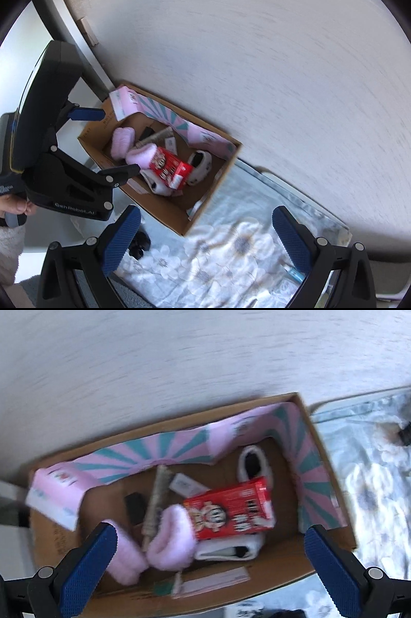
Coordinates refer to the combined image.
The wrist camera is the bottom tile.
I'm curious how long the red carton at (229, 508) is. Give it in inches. 3.7 in
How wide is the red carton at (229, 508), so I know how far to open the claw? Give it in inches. 2.2 in
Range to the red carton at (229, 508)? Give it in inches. 9.5 in
